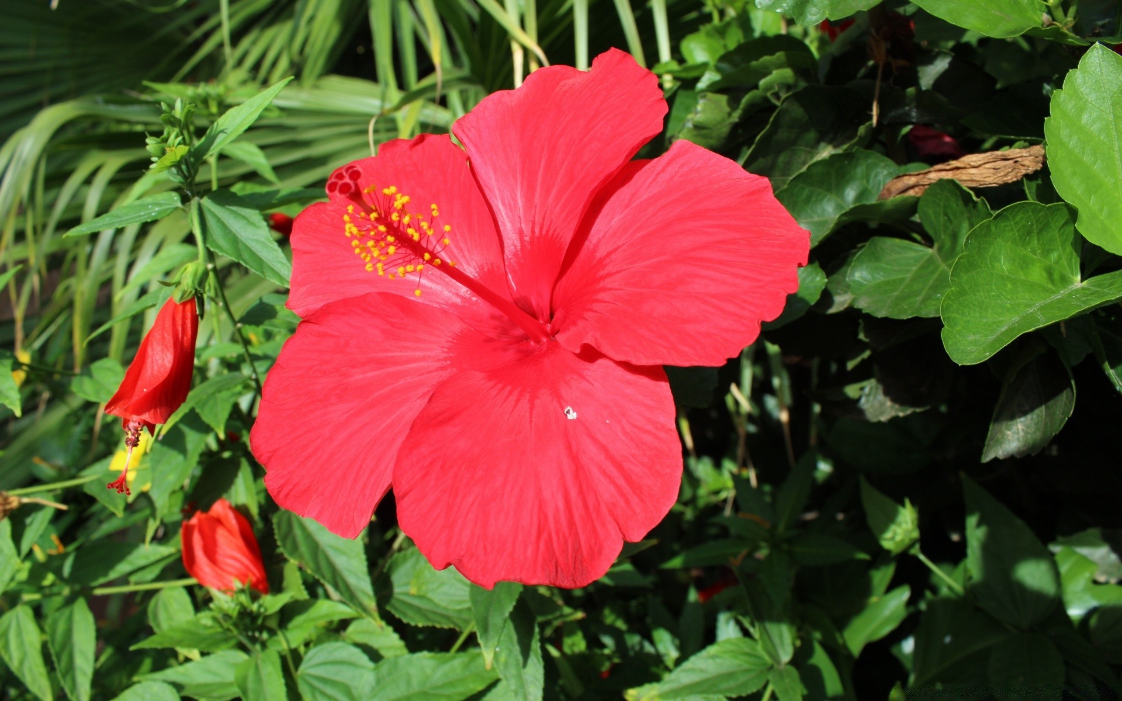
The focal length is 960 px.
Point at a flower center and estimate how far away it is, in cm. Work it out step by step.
Position in the image: (411, 242)
Edges: (328, 184), (547, 339)
Size in the image = √((547 − 328)² + (339 − 184)²) = 268 px
Real size ≈ 7.4 cm
Depth = focal length × real size / size in the image = 960 × 7.4 / 268 = 26.5 cm
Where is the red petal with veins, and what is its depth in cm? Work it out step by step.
Position in the image: (540, 467)
Edges: (398, 514), (672, 424)
Size in the image = √((672 − 398)² + (514 − 424)²) = 288 px
Real size ≈ 6.9 cm
Depth = focal length × real size / size in the image = 960 × 6.9 / 288 = 23.0 cm
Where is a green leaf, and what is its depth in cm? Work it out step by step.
Position in the image: (1007, 562)
Edges: (964, 476), (1037, 623)
Size in the image = √((1037 − 964)² + (623 − 476)²) = 164 px
Real size ≈ 5.5 cm
Depth = focal length × real size / size in the image = 960 × 5.5 / 164 = 32.2 cm
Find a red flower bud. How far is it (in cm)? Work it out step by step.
Position in the image: (159, 368)
Edges: (127, 430), (193, 297)
Size in the image = √((193 − 127)² + (430 − 297)²) = 148 px
Real size ≈ 4.0 cm
Depth = focal length × real size / size in the image = 960 × 4.0 / 148 = 25.9 cm
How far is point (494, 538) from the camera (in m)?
0.23
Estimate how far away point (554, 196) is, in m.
0.26
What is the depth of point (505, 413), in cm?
23.9
